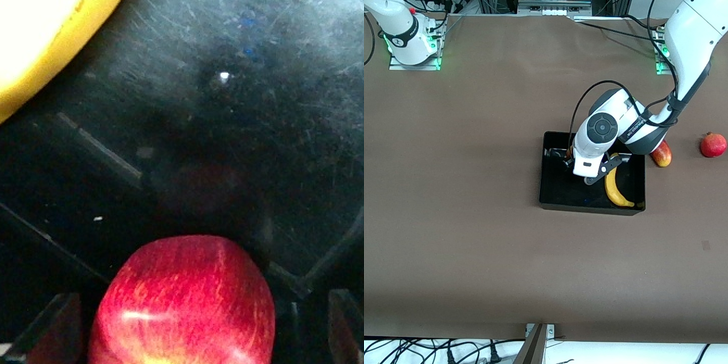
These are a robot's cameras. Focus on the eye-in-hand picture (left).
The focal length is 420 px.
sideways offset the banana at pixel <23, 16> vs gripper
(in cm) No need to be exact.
5 cm left, roughly.
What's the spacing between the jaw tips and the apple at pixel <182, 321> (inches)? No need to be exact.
Roughly 1 in.
